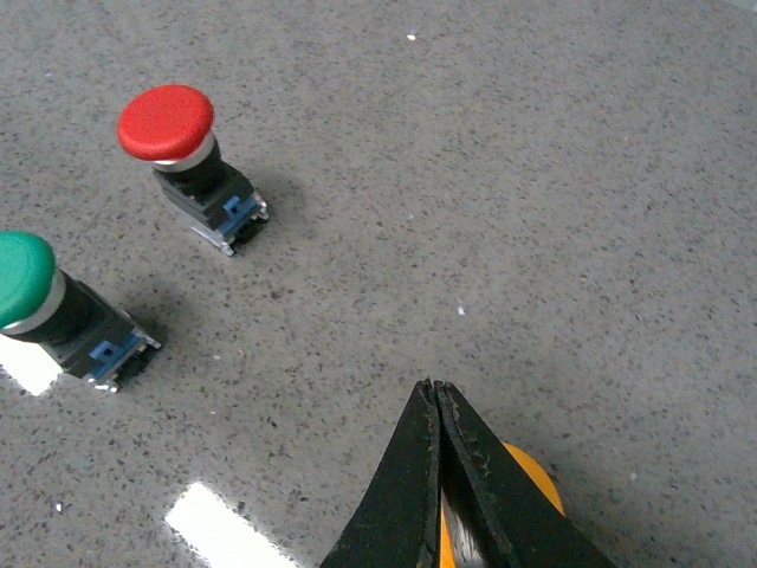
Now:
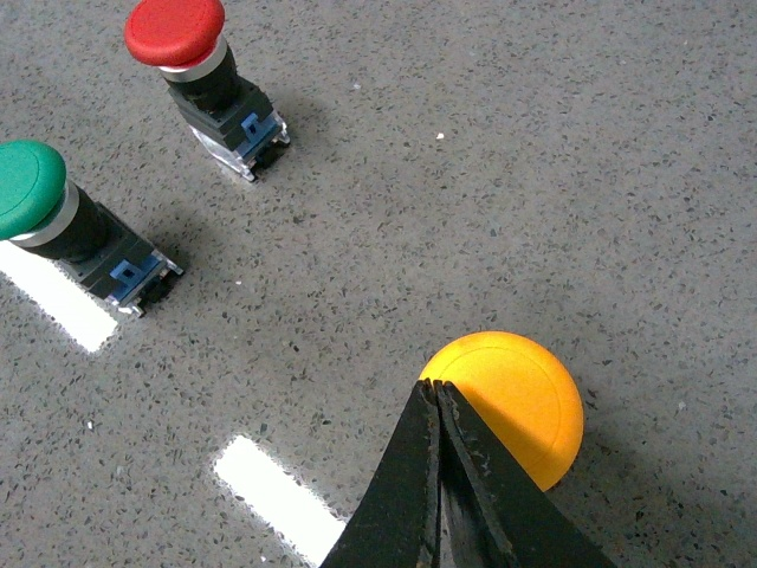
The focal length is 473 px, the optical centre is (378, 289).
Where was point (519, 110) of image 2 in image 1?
[483, 194]
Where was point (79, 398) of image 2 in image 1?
[48, 478]
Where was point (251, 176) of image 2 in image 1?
[230, 251]
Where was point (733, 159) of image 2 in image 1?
[670, 245]
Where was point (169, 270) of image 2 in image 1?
[147, 345]
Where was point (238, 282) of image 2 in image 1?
[216, 356]
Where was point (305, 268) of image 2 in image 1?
[283, 343]
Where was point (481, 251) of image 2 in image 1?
[450, 328]
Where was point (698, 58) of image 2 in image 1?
[637, 153]
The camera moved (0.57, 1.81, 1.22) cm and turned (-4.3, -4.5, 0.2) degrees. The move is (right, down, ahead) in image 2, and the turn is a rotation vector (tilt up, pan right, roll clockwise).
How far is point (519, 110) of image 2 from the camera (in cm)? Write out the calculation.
Same point in image 1: (483, 194)
Lens distortion: small
Without the rotation = (483, 194) rotated by (4.3, 4.5, -0.2) degrees = (525, 154)
Shift in y = 154 - 110 = 44 px
Pixels from centre = 154 - 289 = -135 px
Depth = (focal length * move down - pixels from centre * move ahead) / shift = (473 * 1.81 - (-135) * 1.22) / 44 = (856.13 - (-164.7)) / 44 = 1020.83 / 44 = 23.2 cm
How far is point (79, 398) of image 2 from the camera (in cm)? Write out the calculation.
Same point in image 1: (48, 478)
Lens distortion: small
Without the rotation = (48, 478) rotated by (4.3, 4.5, -0.2) degrees = (108, 431)
Shift in y = 431 - 398 = 33 px
Pixels from centre = 431 - 289 = 142 px
Depth = (focal length * move down - pixels from centre * move ahead) / shift = (473 * 1.81 - 142 * 1.22) / 33 = (856.13 - 173.24) / 33 = 682.89 / 33 = 20.7 cm
